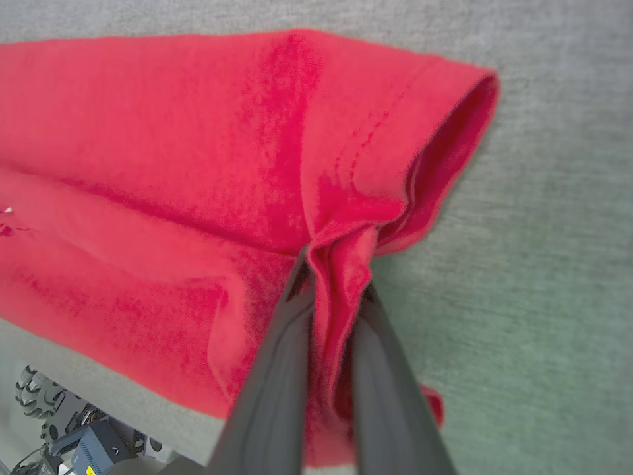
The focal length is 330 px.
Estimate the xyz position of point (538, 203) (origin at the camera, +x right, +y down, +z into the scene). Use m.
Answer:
(0.056, -0.009, 0.080)

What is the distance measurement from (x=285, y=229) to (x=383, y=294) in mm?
37

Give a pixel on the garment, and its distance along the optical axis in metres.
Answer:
[167,152], 0.118 metres

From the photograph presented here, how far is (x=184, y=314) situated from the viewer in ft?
0.41

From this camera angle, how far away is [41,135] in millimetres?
149

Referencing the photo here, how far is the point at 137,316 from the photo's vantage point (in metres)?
0.14

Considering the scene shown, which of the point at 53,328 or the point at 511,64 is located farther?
the point at 53,328

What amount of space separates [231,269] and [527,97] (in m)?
0.10

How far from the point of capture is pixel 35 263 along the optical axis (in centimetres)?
16.4

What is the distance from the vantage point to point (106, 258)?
13.3 centimetres

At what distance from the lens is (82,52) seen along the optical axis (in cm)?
13.1

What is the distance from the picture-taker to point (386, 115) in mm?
81

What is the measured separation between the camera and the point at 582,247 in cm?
7.7

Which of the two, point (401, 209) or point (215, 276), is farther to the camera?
point (215, 276)

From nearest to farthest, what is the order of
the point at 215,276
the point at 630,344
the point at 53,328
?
the point at 630,344, the point at 215,276, the point at 53,328

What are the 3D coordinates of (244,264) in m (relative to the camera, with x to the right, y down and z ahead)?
(-0.023, 0.008, 0.104)

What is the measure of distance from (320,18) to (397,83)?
36mm

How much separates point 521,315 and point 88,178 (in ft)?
0.55
